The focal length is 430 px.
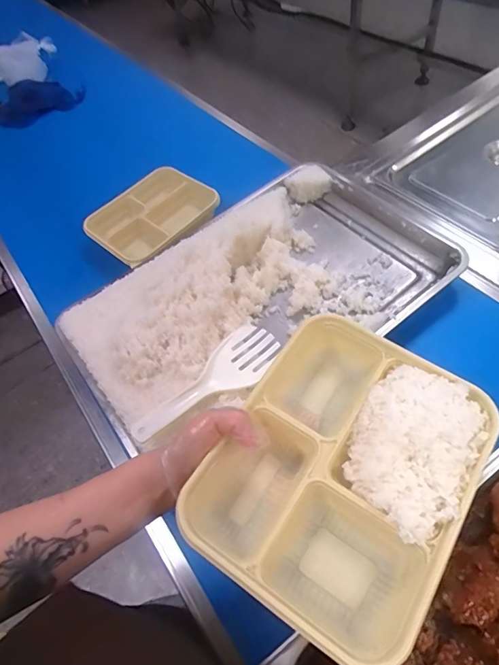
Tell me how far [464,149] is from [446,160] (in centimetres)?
5.2

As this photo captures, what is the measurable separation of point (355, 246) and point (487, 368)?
0.935 feet

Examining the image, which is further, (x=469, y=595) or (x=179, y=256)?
(x=179, y=256)

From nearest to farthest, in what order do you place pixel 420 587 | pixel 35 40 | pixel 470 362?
1. pixel 420 587
2. pixel 470 362
3. pixel 35 40

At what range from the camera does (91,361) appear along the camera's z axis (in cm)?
66.6

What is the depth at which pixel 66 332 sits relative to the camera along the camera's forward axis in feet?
2.343

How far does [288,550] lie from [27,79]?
243.4 centimetres

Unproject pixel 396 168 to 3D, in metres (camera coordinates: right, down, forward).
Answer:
(0.308, -0.344, 0.902)

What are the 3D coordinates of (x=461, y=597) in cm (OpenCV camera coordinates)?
(20.5, 25.6, 41.6)

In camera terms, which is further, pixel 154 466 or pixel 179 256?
pixel 179 256

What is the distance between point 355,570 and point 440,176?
2.661 ft

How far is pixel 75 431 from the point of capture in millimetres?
1634

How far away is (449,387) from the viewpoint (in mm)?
351

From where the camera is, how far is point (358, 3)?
1.969 metres

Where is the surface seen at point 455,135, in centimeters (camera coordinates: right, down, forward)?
(45.0, -43.0, 94.2)

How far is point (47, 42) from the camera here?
1.776 metres

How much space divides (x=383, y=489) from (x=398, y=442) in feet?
0.121

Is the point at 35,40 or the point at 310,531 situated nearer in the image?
the point at 310,531

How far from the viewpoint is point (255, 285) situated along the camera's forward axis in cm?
71.7

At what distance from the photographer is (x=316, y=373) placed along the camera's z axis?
40.9 cm

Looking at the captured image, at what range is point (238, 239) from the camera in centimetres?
72.2

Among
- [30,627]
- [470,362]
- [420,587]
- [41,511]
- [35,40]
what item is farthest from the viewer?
[35,40]

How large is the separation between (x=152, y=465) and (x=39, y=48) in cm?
208.6
